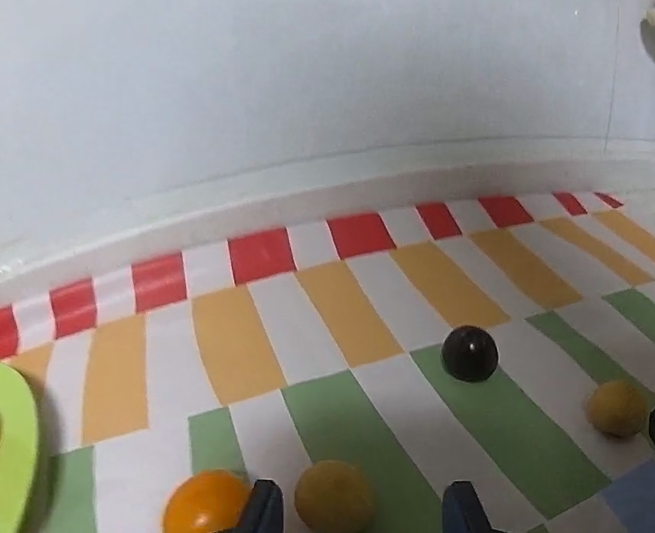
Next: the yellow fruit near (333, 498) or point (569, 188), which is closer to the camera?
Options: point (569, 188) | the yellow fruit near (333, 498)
the yellow fruit near (333, 498)
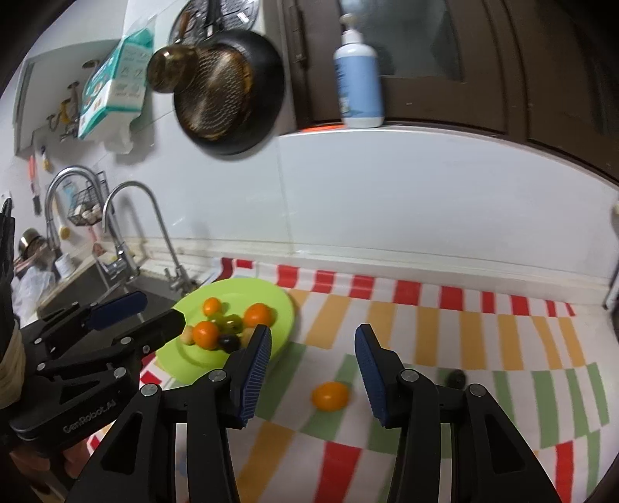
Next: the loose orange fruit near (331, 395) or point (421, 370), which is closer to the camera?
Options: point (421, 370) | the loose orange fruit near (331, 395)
the loose orange fruit near (331, 395)
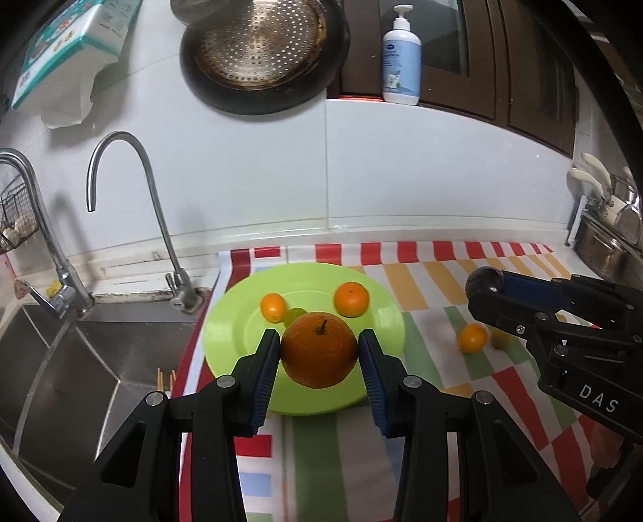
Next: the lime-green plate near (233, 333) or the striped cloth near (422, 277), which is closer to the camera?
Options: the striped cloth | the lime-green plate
the lime-green plate
